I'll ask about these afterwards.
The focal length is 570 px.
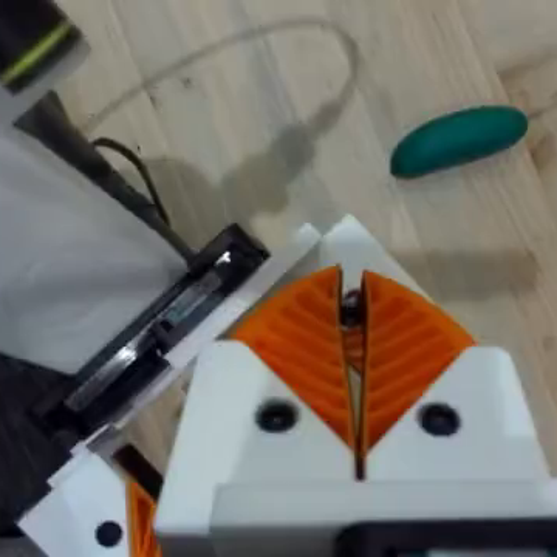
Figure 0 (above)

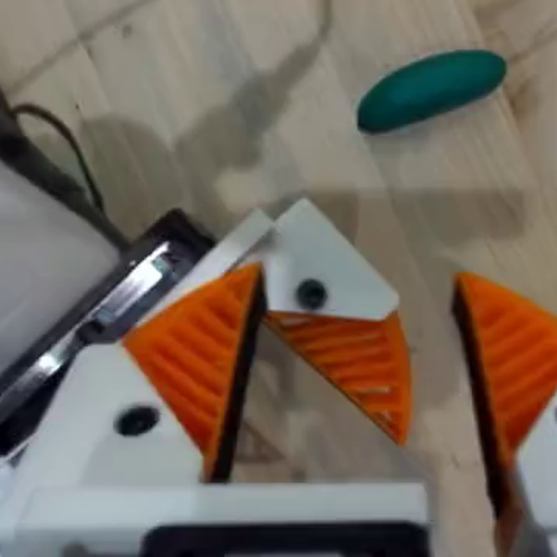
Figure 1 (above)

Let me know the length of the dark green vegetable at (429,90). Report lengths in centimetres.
My estimate is 9.1 cm.
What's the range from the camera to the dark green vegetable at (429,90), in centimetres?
Somewhere near 32.3 cm.
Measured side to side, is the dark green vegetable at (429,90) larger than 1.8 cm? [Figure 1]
Yes.
